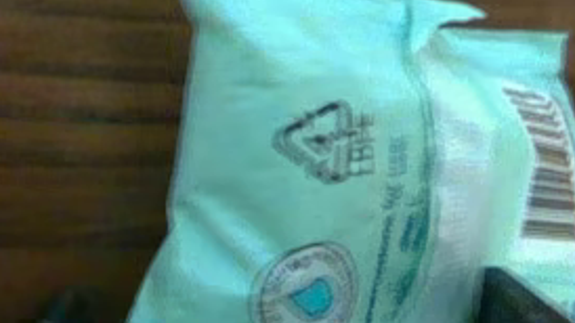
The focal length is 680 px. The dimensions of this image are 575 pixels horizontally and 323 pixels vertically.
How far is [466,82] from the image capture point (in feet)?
0.308

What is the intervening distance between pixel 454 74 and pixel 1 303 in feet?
0.230

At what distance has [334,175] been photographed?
80 millimetres

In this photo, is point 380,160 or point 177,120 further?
point 177,120

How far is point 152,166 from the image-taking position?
102 millimetres

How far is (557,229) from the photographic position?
0.335ft

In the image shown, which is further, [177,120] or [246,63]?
[177,120]

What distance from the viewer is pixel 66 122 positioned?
0.095 m

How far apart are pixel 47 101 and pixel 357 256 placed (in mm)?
47

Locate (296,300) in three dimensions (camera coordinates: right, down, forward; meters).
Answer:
(0.001, 0.016, 0.080)

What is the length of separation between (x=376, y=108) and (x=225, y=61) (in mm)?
19

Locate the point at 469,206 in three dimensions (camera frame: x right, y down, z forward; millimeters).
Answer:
(23, 6, 90)

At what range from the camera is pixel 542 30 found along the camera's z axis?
0.438ft

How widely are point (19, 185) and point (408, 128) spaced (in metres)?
0.053

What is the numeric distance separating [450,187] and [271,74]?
0.090ft

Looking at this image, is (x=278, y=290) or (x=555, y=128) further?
(x=555, y=128)

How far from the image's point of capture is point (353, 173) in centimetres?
8.1

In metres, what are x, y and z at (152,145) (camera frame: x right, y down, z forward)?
(-0.020, -0.002, 0.101)

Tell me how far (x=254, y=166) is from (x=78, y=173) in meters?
0.032

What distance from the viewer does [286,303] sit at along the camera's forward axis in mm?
80

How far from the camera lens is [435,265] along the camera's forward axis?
0.288 feet
